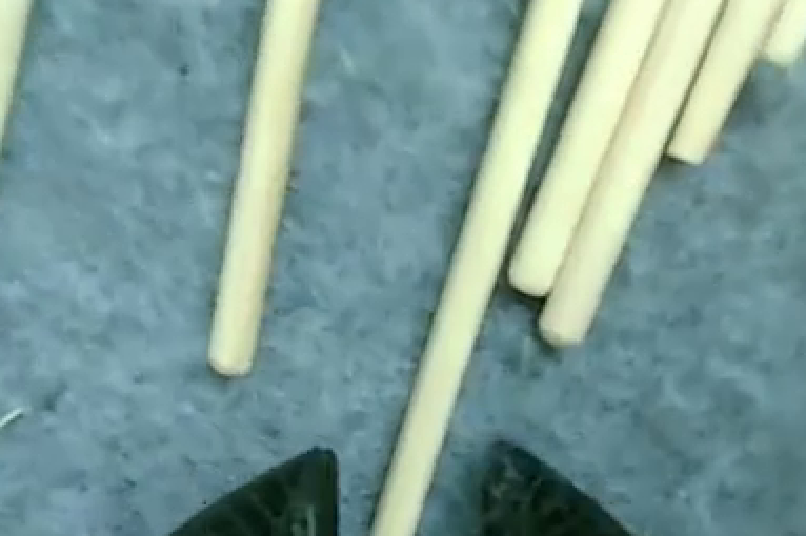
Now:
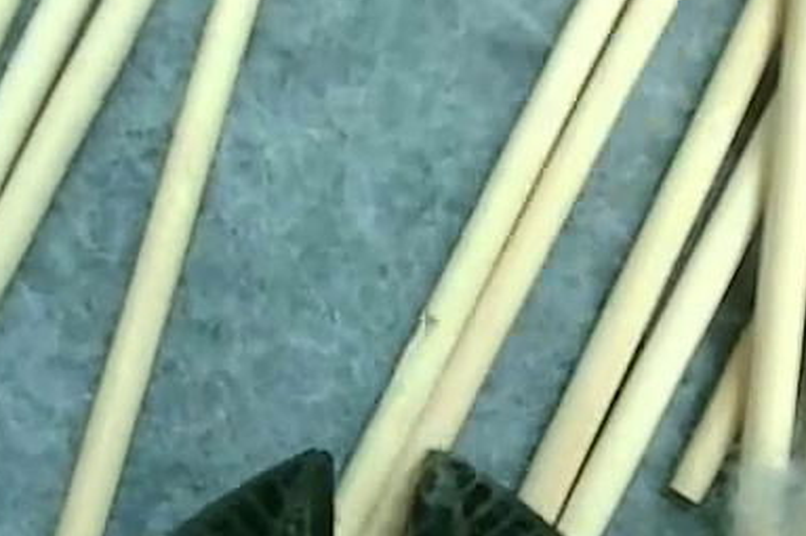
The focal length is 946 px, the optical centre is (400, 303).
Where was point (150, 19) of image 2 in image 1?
out of view
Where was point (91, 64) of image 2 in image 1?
out of view
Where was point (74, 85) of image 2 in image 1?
out of view
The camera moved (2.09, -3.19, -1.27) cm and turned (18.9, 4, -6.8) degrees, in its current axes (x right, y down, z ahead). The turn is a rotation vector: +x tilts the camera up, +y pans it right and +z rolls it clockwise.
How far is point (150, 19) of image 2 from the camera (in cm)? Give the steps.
Match in image 1: out of view, so can't triangulate
Depth ≈ 13.3 cm
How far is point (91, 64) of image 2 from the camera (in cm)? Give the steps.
Match in image 1: out of view, so can't triangulate
Depth ≈ 12.8 cm
